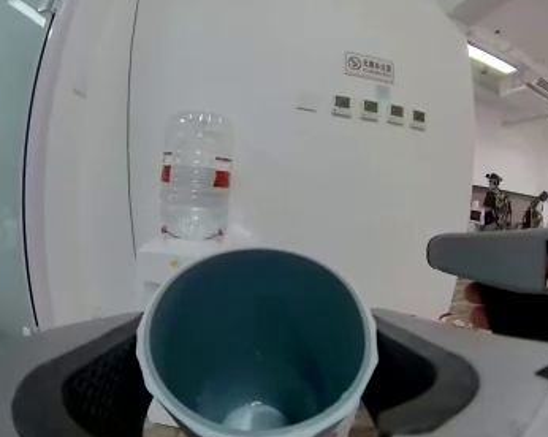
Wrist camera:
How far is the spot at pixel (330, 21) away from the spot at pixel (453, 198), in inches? 43.3 inches.
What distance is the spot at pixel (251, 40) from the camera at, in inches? 34.5 inches.
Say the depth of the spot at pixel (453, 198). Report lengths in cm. 112.2 centimeters.
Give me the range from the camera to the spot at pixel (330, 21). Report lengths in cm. 89.9 centimeters.
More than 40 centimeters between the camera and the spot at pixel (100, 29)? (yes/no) Yes.
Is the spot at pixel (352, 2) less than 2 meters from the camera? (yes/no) Yes.
